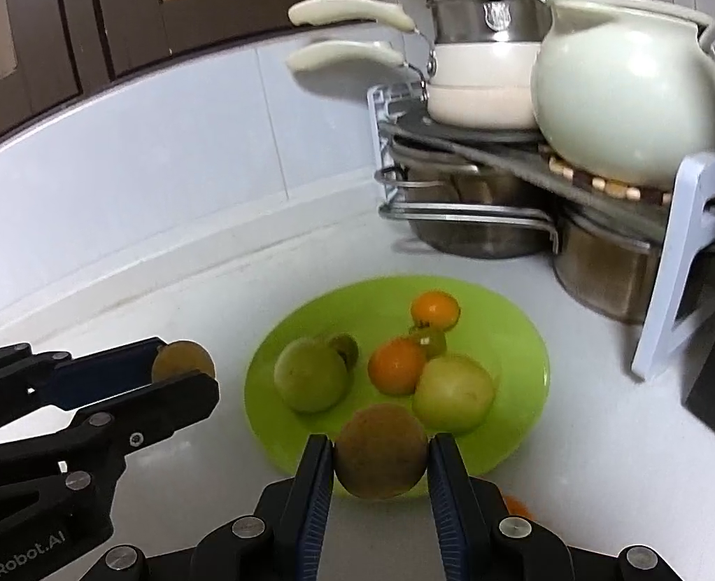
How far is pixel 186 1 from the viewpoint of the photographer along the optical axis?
0.420 metres

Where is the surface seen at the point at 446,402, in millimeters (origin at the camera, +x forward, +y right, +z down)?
(239, 51, 64)

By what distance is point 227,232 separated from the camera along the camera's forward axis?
1.665 ft

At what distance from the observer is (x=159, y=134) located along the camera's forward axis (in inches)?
17.09

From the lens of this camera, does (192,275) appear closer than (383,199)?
Yes

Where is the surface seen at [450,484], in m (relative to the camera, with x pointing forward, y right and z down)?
(0.086, 0.020, 0.042)

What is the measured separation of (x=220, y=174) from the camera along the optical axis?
48.7 cm

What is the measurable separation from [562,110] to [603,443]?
0.724 feet

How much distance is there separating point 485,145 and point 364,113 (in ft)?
0.715

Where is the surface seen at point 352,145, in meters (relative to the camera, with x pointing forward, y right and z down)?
(0.536, -0.008, -0.188)

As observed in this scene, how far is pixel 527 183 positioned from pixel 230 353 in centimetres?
31.6

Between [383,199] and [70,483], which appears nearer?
[70,483]

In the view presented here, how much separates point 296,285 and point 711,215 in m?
0.381

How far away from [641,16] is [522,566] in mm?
275

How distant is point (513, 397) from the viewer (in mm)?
261

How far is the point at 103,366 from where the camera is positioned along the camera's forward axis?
145mm

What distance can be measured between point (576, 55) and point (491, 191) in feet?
0.584

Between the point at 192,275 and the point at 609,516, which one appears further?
the point at 192,275

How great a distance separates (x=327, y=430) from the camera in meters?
0.275

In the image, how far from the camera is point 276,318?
40.6 cm

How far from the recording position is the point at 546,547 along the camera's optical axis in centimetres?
6.2

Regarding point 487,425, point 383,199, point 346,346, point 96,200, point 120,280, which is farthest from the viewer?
point 383,199

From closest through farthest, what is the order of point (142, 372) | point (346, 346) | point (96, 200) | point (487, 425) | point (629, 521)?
1. point (142, 372)
2. point (629, 521)
3. point (487, 425)
4. point (346, 346)
5. point (96, 200)
